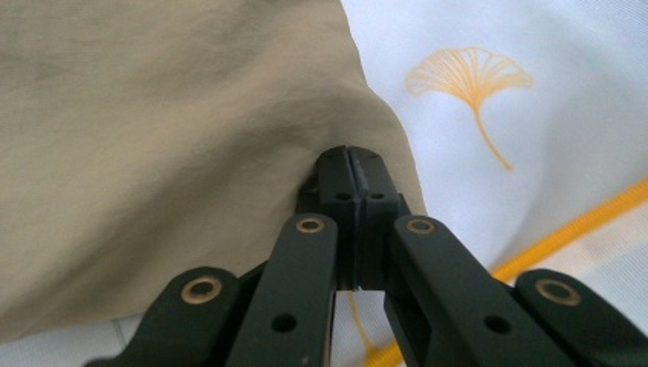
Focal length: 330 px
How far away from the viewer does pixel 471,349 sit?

It's roughly 1.8 inches from the lens.

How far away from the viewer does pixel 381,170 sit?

It's roughly 3.7 inches from the lens.

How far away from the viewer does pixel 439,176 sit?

It's roughly 4.9 inches from the lens.

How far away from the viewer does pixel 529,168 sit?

It's roughly 5.0 inches from the lens.

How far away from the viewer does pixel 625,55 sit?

It's roughly 6.1 inches from the lens.

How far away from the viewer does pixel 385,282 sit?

It's roughly 3.2 inches from the lens.

